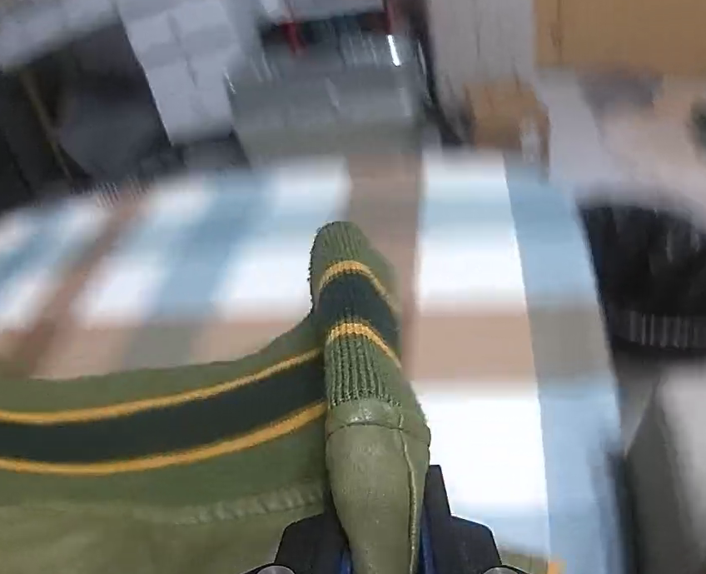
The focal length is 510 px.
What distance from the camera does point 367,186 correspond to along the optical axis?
399mm

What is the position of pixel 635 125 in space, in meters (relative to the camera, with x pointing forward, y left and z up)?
(1.285, -0.806, 0.492)

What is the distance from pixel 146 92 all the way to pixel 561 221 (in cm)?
170.0

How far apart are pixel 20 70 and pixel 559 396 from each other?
1.990 m

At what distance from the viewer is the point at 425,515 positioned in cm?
9.4

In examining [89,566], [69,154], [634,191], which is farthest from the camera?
[69,154]

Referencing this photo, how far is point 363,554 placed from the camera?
0.086m

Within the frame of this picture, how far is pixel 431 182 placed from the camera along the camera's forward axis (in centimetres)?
38.9

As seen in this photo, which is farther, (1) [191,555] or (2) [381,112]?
(2) [381,112]

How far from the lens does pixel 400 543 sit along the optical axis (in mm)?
88

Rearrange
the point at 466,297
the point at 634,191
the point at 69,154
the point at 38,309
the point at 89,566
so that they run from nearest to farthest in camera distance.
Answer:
the point at 89,566, the point at 466,297, the point at 38,309, the point at 634,191, the point at 69,154

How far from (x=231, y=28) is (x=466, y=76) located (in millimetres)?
645

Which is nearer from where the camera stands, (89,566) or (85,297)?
(89,566)

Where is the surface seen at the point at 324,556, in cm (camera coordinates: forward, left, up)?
(8.4, 0.6, -4.9)

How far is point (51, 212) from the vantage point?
494 millimetres

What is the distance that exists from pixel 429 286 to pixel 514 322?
5.7 centimetres

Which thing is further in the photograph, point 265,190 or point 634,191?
point 634,191

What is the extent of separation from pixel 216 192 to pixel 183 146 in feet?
4.017

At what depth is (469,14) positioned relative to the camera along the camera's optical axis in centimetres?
111.6

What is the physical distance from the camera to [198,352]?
29.2 cm

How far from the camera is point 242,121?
1195mm

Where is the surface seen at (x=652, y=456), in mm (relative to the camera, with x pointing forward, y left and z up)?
(160, -111, -61)

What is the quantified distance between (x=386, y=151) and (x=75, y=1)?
1.051 m
